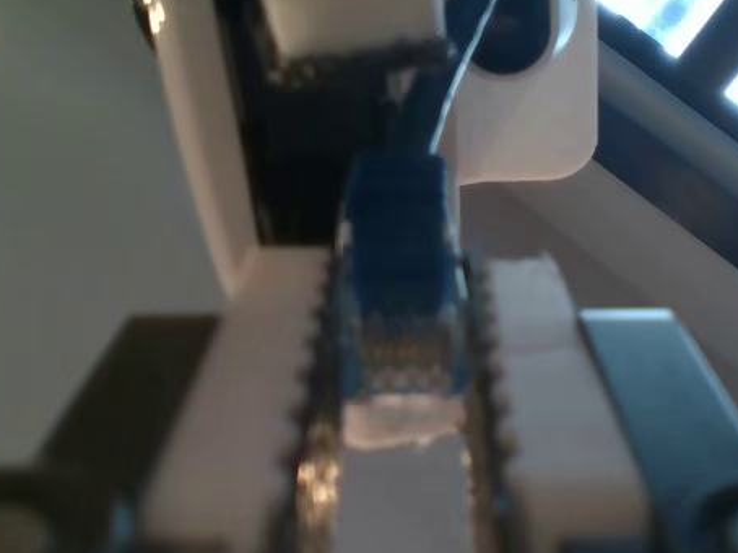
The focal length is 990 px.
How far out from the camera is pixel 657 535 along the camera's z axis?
7.3 cm

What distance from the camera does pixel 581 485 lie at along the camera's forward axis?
0.257ft

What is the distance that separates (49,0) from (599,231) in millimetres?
1347

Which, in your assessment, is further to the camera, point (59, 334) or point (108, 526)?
point (59, 334)

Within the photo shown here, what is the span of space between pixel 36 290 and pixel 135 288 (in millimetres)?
193

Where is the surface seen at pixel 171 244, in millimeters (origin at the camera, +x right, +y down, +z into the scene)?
(-366, -59, 1859)

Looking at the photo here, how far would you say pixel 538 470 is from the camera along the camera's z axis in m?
0.080

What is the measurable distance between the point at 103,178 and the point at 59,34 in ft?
0.903

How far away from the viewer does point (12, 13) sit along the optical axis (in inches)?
74.39

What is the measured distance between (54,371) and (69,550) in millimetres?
1947

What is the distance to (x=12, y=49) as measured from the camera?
6.218 ft

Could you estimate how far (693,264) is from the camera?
2368 mm

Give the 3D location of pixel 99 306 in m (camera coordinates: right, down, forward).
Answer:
(-0.505, 0.057, 1.897)

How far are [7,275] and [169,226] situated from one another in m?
0.332

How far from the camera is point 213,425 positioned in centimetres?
8.7

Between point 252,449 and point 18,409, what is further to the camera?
point 18,409

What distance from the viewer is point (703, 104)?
7.753 ft

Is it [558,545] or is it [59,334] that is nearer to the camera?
[558,545]

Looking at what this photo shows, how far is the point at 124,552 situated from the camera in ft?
0.236

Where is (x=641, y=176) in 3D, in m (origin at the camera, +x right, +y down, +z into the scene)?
(0.667, -0.245, 2.402)

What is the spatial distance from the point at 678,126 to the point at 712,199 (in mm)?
194
